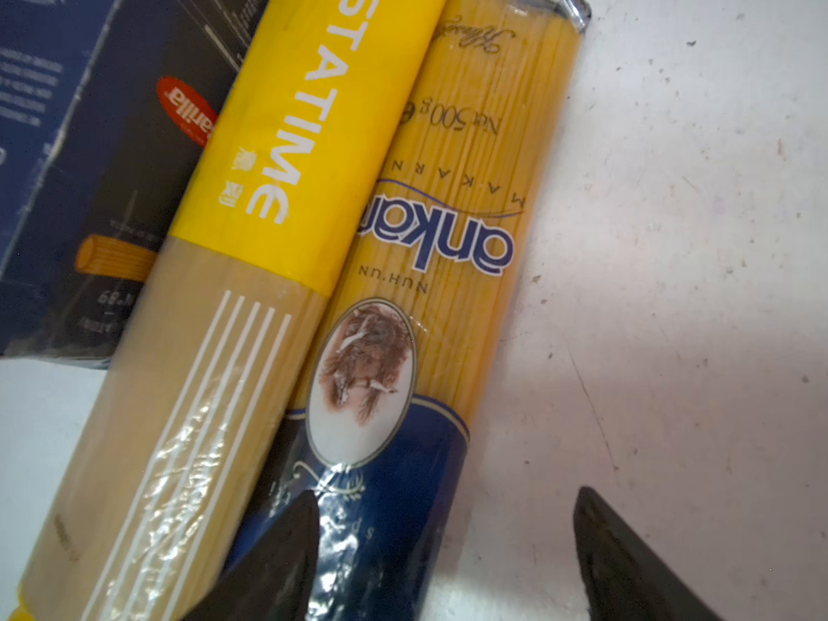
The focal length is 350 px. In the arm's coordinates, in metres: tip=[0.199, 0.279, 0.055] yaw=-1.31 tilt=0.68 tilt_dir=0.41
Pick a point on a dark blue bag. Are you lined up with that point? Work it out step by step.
Dark blue bag: at (42, 207)
Going straight down, the gripper lands at: (457, 480)
Offset right in the image ≈ -0.121 m
Offset up in the image ≈ 0.079 m
Image right, in the arm's axes = (cos(yaw), sin(yaw)) = (cos(-1.31), sin(-1.31)) = (0.258, -0.966)
Image up, in the arm's axes = (-sin(yaw), cos(yaw)) = (0.966, 0.258)
Move = offset right × image right + offset up × image up = -0.121 × (0.258, -0.966) + 0.079 × (0.966, 0.258) = (0.045, 0.137) m
New position = tip + move = (0.199, 0.279) + (0.045, 0.137) = (0.244, 0.416) m
Distance to move = √(0.045² + 0.137²) = 0.144 m
Lined up (within 0.02 m)? 0.144 ≥ 0.02, so no
